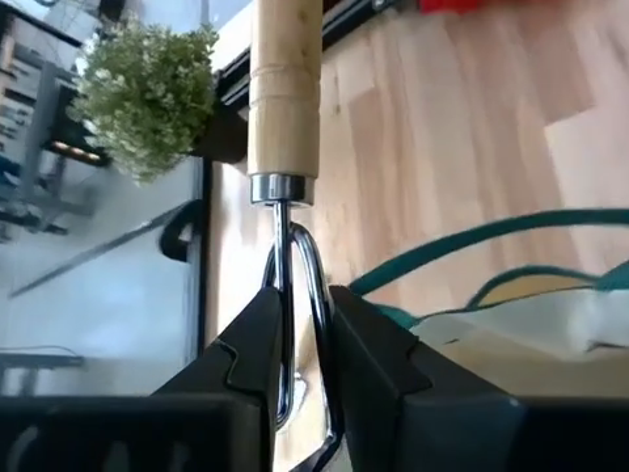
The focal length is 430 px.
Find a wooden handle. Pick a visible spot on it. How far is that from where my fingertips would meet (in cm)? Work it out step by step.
Where the fingertips would meet: at (309, 314), depth ≈ 11.0 cm
Wooden handle: at (286, 50), depth ≈ 9.2 cm
Forward = object depth − fingertip depth = 9.2 − 11.0 = -1.8 cm
Right of the fingertips ≈ -0.7 cm
Down from the fingertips ≈ -6.0 cm
Total distance = √(forward² + right² + down²) = √((-1.8)² + (-0.7)² + (-6.0)²) = 6.3 cm
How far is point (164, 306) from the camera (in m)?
2.431
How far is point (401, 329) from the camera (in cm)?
7.8
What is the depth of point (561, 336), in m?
0.172
